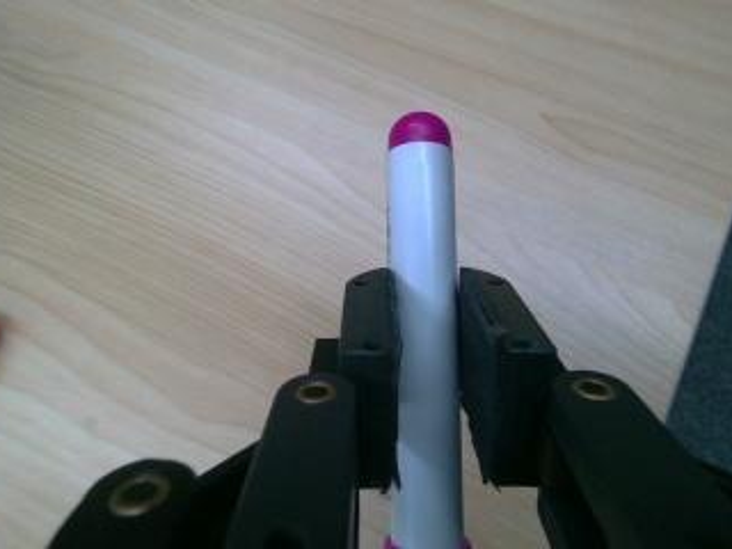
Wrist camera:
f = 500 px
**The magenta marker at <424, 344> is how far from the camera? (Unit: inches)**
The camera is 3.8 inches from the magenta marker at <424, 344>.

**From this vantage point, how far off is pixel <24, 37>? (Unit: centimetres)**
Pixel <24, 37> sits about 24.7 centimetres away.

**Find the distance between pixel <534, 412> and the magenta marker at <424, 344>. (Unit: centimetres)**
Approximately 2.7 centimetres.

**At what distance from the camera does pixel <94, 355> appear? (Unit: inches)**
Looks like 7.6 inches.

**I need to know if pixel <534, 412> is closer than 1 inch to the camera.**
no

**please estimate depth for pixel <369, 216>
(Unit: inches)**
I'd estimate 7.8 inches.

